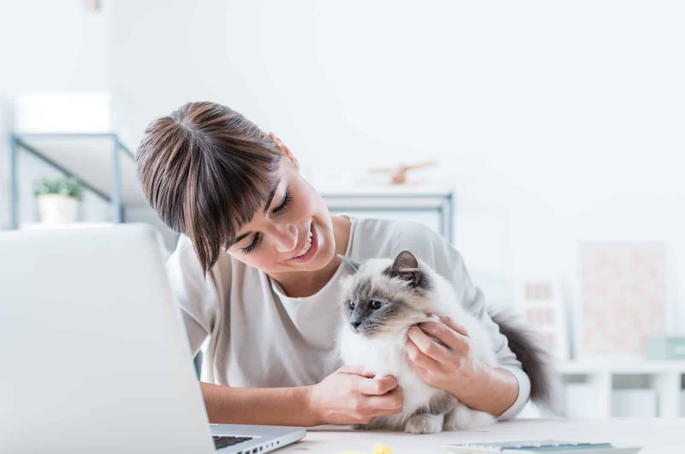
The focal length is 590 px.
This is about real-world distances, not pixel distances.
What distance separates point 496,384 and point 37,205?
7.04 ft

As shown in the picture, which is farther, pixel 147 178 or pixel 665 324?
pixel 665 324

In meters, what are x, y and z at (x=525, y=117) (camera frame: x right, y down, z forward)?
(1.11, -0.67, 3.57)

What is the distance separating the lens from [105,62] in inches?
132

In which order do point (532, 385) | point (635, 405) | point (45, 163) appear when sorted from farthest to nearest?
point (635, 405) → point (45, 163) → point (532, 385)

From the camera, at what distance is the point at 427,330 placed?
37.3 inches

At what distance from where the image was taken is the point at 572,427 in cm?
98

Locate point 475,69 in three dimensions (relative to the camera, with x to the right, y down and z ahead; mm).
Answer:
(818, -968, 3592)

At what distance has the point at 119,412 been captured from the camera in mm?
580

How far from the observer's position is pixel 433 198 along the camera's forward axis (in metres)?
3.13

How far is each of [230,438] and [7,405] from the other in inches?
12.6

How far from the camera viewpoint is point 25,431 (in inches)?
24.4

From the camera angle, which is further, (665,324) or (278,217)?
(665,324)

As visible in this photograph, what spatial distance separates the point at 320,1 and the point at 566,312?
7.86ft

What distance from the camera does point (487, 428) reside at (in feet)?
3.33

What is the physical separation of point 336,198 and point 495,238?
41.8 inches

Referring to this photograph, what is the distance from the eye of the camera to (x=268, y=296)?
50.8 inches

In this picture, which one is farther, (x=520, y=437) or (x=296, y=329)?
(x=296, y=329)

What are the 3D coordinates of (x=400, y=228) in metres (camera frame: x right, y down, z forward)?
(0.13, 0.00, 1.36)

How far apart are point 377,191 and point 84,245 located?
2.59m

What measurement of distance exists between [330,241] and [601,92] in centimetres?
302

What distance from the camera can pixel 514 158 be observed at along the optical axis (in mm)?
3570

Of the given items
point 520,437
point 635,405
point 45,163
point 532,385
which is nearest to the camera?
point 520,437
